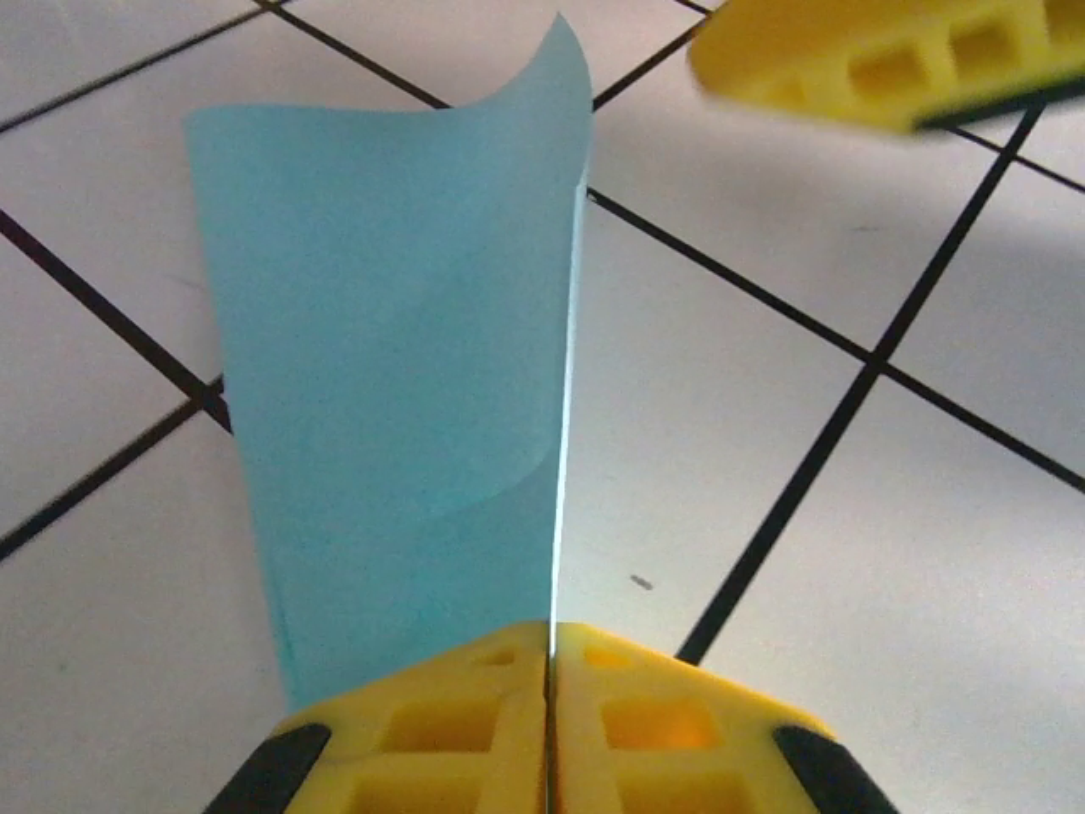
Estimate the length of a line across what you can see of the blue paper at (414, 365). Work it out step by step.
Actual span: about 6.9 cm
Endpoints: (230, 396), (569, 340)
Span in the image = sqrt((569 - 230)^2 + (396 - 340)^2) = 344 px
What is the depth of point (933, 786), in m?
0.104
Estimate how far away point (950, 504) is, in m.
0.131
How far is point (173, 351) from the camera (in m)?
0.135
